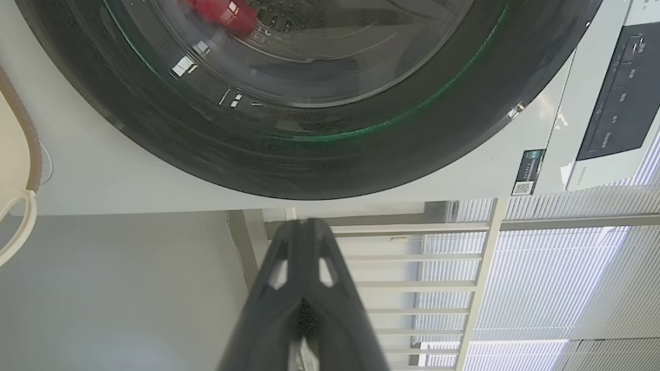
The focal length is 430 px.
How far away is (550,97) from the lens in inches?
17.05

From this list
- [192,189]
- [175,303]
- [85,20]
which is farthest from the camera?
[175,303]

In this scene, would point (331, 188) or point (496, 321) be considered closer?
point (331, 188)

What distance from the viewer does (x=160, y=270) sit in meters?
1.051

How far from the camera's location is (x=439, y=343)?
200.8 cm

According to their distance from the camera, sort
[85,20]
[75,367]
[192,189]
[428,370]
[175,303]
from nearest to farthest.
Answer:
[85,20]
[192,189]
[75,367]
[175,303]
[428,370]

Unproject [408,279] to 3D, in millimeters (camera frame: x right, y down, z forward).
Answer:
(318, 384, 1790)

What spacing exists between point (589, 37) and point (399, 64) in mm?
172

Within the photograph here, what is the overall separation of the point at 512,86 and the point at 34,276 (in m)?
0.697

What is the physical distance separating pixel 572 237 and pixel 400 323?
78.6cm

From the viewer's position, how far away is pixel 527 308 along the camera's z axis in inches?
75.83

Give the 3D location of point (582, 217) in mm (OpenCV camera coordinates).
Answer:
(928, 118, 1623)

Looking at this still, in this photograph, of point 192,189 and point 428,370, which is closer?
point 192,189

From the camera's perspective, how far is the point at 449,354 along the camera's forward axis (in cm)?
204.0

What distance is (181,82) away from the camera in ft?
1.266

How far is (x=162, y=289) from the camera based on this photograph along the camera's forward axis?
1059 mm

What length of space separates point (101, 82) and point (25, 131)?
15.0 cm

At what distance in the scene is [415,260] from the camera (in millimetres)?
1690

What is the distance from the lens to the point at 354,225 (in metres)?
1.674

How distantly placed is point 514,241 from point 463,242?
0.204 m

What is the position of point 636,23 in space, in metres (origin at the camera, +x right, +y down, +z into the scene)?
(0.281, -0.149, 0.391)

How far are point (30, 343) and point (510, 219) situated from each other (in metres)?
1.529

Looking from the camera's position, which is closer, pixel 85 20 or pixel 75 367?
pixel 85 20
